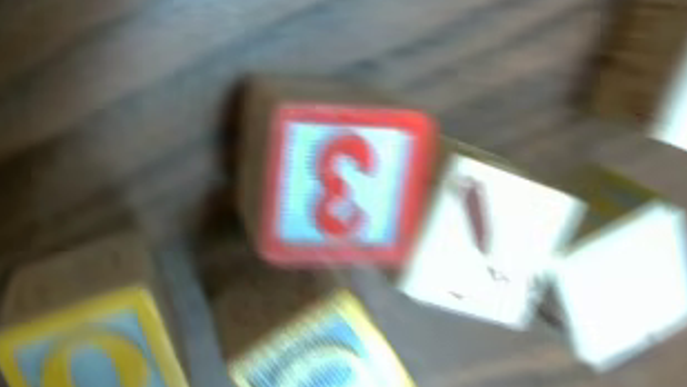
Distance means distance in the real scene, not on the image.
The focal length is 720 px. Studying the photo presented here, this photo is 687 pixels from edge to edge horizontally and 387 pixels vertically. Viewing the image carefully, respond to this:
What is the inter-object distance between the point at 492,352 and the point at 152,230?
0.10 m

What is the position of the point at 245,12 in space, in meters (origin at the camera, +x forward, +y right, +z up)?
(0.148, -0.020, 0.037)

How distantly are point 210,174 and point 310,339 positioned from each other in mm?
43

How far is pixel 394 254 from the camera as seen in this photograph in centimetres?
14.0

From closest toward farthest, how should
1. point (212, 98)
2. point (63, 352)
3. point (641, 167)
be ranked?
point (63, 352)
point (212, 98)
point (641, 167)

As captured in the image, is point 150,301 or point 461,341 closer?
point 150,301

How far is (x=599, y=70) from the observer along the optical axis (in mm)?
174

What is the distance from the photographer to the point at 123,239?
152 mm

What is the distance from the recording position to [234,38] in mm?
149

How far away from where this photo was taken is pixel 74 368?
0.13 m

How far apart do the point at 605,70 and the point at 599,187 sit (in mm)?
27

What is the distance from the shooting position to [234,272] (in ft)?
0.54

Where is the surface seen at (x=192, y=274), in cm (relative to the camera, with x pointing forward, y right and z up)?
(16.2, -3.4, -1.8)

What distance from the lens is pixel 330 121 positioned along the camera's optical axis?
127mm

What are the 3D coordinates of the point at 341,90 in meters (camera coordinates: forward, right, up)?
(0.147, -0.001, 0.021)

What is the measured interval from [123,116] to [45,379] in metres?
0.05

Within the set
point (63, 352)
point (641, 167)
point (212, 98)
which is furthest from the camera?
point (641, 167)

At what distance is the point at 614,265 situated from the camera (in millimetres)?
157

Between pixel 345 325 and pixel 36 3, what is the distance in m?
0.09

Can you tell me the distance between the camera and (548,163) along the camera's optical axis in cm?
17.9

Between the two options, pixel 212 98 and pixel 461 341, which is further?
pixel 461 341

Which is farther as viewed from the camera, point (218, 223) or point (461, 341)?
point (461, 341)

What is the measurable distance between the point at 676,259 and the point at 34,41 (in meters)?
0.14
